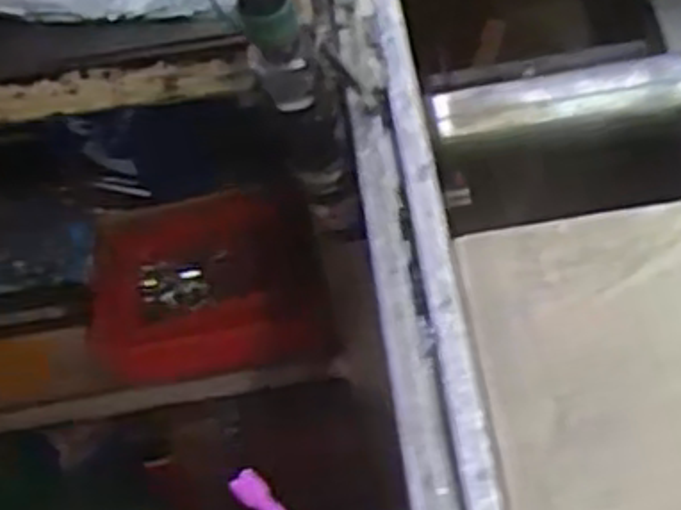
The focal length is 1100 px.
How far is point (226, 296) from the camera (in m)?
0.925
